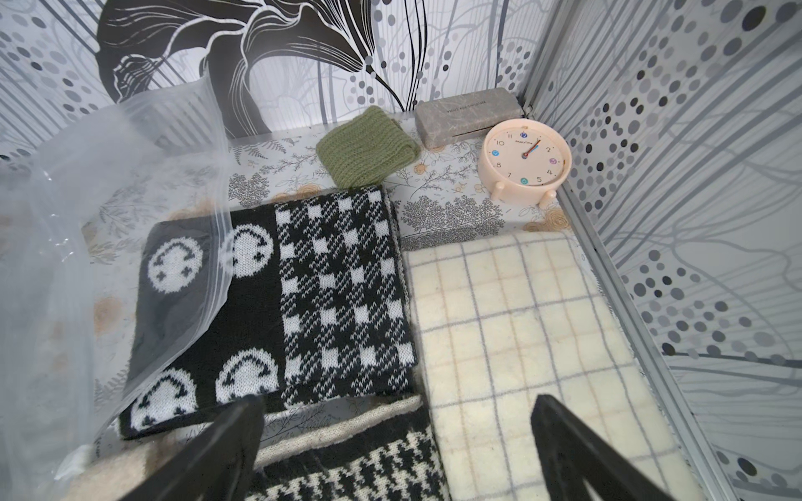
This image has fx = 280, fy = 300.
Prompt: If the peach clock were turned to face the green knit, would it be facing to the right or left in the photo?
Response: left

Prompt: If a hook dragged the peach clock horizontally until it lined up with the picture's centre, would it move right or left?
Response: left

